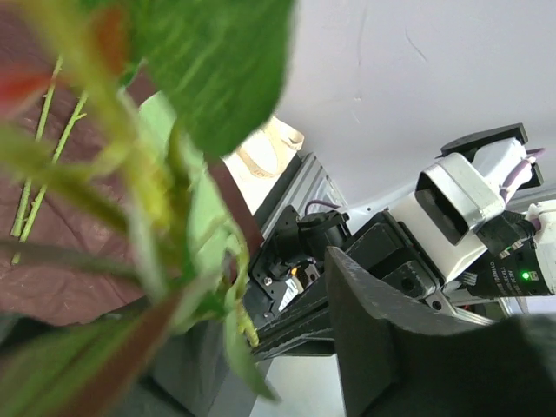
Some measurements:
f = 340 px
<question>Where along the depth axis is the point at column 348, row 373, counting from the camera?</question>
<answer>About 9.8 cm.</answer>
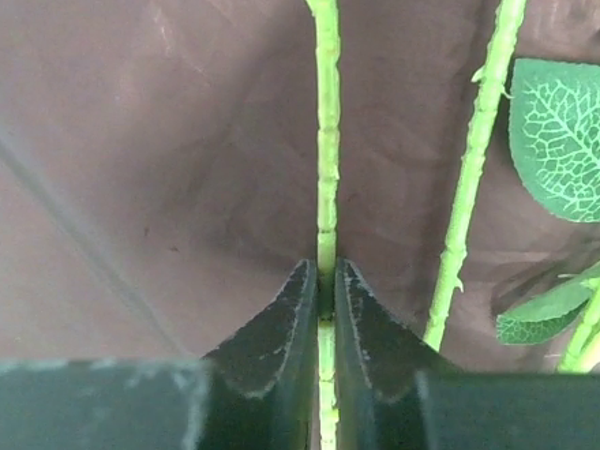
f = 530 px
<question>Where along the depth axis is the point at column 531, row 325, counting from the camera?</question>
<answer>About 13.4 cm.</answer>
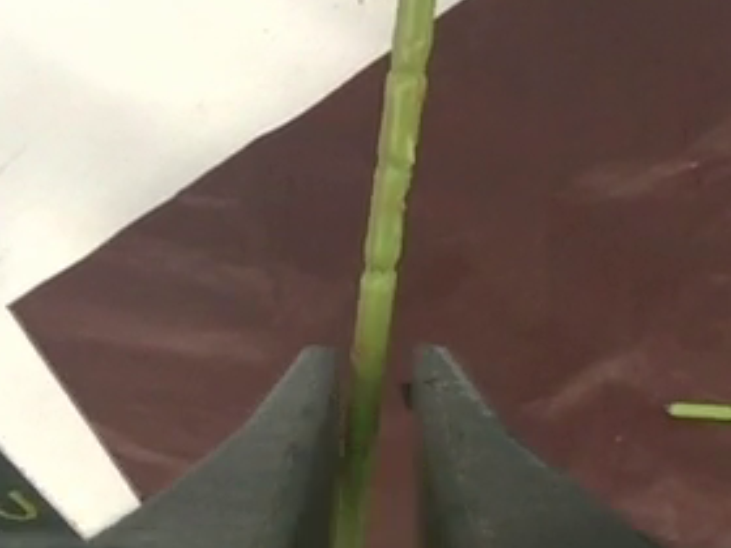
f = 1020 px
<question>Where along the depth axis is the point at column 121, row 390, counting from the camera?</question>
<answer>About 41.9 cm.</answer>
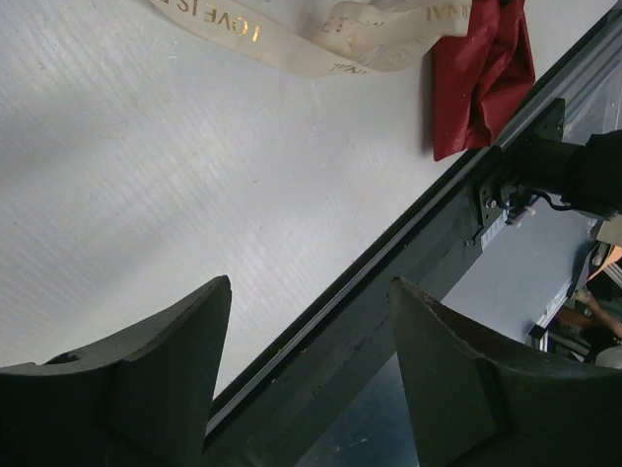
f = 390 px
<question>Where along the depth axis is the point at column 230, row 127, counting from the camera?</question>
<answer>About 24.4 cm.</answer>
